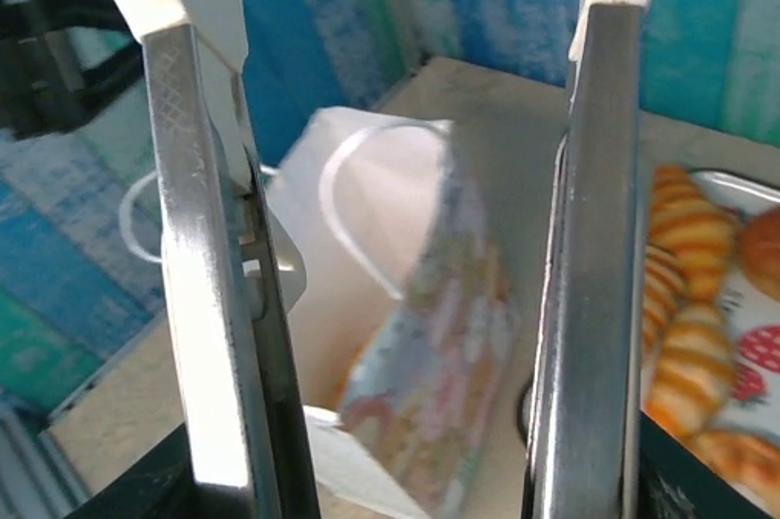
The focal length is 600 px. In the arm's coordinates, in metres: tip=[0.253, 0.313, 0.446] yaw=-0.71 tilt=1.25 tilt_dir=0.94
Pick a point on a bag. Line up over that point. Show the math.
Bag: at (400, 319)
Where the gripper would land: below the picture
Gap right in the picture: about -0.054 m
Gap up in the picture: about 0.133 m
Picture right, in the arm's axes = (cos(yaw), sin(yaw)) = (cos(-0.71), sin(-0.71)) = (0.758, -0.652)
Picture up, in the arm's axes = (-sin(yaw), cos(yaw)) = (0.652, 0.758)
Move = gap right * picture right + gap up * picture up = -0.054 * (0.758, -0.652) + 0.133 * (0.652, 0.758) = (0.046, 0.136) m
New position = tip + move = (0.253, 0.313) + (0.046, 0.136) = (0.299, 0.449) m
Distance to move = sqrt(0.046^2 + 0.136^2) = 0.144 m
Lined up before moving (within 0.02 m)? 0.144 >= 0.02, so no
